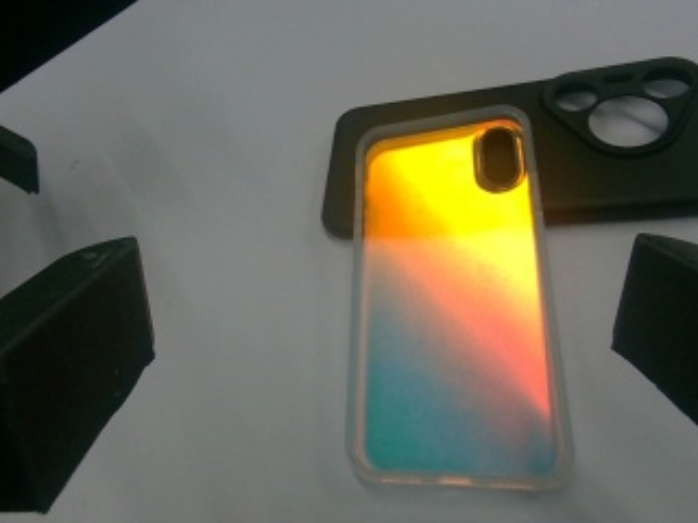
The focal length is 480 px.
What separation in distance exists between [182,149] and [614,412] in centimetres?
26.1

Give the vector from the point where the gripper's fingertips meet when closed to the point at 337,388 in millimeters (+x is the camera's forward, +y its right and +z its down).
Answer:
(73, -13, 43)

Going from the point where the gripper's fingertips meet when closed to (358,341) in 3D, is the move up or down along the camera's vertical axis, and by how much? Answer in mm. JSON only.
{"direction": "down", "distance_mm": 26}

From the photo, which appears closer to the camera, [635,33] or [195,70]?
[635,33]

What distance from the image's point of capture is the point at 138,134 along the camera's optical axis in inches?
12.25

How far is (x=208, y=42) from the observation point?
0.345 m

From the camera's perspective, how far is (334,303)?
205 mm

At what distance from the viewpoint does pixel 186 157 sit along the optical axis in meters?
0.285

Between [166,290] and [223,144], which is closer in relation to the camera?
[166,290]

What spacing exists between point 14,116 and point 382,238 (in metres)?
0.341

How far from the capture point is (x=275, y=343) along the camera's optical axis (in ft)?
0.667

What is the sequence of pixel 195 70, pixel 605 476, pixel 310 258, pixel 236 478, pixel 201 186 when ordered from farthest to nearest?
1. pixel 195 70
2. pixel 201 186
3. pixel 310 258
4. pixel 236 478
5. pixel 605 476

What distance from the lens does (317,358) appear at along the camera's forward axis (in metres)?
0.194

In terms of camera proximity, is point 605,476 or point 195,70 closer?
point 605,476

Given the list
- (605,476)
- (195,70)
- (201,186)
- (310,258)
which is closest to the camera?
(605,476)

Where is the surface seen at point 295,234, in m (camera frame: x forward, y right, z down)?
(0.230, -0.026, -0.013)

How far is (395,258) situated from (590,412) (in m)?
0.094

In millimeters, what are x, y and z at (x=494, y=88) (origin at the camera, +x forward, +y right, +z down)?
(229, 70, -84)

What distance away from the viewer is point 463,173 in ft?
0.696

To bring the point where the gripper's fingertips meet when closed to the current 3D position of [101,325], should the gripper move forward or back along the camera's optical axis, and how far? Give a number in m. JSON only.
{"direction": "back", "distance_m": 0.041}

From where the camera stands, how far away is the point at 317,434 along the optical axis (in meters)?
0.178

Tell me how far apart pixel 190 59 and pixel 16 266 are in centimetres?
18.1

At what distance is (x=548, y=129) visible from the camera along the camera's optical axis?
206 millimetres

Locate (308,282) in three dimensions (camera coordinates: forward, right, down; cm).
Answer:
(21.4, -1.8, 0.9)

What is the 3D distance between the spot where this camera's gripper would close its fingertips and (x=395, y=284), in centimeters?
8.9

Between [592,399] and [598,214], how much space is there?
72 millimetres

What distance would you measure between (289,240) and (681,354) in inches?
6.96
